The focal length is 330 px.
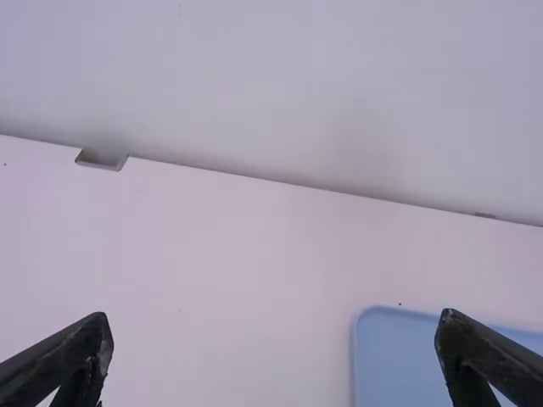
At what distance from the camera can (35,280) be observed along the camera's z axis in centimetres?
34.5

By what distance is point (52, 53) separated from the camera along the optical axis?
0.391 metres

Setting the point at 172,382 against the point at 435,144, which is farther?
the point at 435,144

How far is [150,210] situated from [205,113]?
0.144 metres

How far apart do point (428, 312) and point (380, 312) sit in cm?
5.6

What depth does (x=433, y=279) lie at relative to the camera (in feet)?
1.359

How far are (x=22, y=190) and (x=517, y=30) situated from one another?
57.6 cm

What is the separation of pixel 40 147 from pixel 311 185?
1.287 ft

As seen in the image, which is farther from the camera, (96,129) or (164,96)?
(96,129)

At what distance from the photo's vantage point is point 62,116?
18.12 inches

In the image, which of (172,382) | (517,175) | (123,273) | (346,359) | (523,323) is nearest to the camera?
(172,382)

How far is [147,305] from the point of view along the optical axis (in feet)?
1.132

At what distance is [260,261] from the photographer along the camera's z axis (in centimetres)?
39.7

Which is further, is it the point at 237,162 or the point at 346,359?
the point at 237,162

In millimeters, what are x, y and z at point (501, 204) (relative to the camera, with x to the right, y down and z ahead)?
(343, -4, 493)

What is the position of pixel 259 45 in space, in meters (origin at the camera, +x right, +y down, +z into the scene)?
(-0.014, -0.175, 0.357)

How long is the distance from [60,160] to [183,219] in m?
0.199

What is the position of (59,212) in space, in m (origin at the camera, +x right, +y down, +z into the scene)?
(-0.258, 0.006, 0.400)

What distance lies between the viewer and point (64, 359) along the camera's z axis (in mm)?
75

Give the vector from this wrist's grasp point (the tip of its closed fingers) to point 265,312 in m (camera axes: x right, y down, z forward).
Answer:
(-0.009, 0.078, 0.263)

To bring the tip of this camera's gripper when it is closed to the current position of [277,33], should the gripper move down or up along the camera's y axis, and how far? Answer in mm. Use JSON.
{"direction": "up", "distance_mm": 216}

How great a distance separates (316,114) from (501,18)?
199 millimetres

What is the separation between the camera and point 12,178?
42.2cm

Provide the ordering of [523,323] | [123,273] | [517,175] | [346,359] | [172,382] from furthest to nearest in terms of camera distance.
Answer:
[517,175], [523,323], [123,273], [346,359], [172,382]

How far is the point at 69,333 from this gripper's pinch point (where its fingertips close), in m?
0.052

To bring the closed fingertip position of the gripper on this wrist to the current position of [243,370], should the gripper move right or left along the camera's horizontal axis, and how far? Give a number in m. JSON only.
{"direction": "left", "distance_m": 0.029}

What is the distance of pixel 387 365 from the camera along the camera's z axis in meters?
0.338
